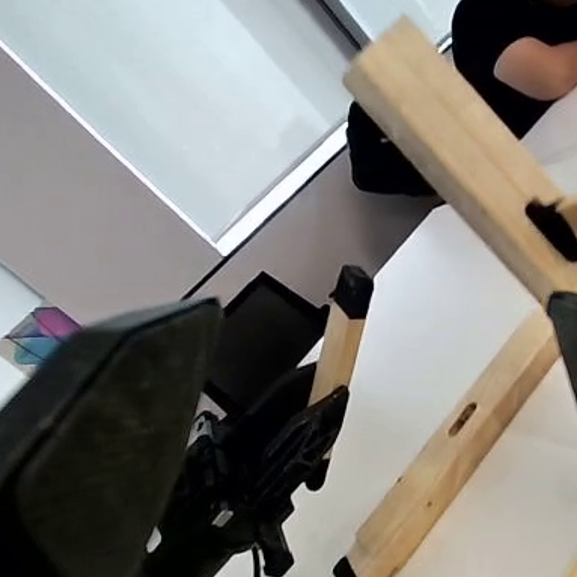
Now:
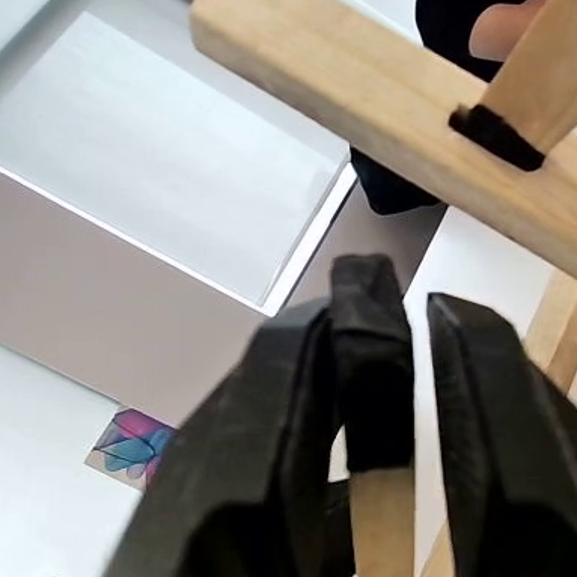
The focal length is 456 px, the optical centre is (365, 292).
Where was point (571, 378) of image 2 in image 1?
[519, 410]
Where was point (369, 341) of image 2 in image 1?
moved
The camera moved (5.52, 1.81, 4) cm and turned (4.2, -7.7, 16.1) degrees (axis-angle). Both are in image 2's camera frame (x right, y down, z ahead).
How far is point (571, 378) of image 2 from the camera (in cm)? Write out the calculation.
Match in image 1: (519, 410)
Lens distortion: small
Corrected for the turn = (519, 410) rotated by (-4.2, 7.7, -16.1) degrees = (629, 394)
Shift in x = 629 − 571 = 58 px
Pixels from centre = 629 − 365 = 264 px
Depth = (focal length × move right − pixels from centre × move ahead) ÷ shift = (456 × 5.52 − 264 × 4) ÷ 58 = (2517.12 − 1056) ÷ 58 = 1461.12 ÷ 58 = 25.2 cm
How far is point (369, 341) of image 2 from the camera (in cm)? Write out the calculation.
Match in image 1: it moved, so can't triangulate
Depth ≈ 7.0 cm
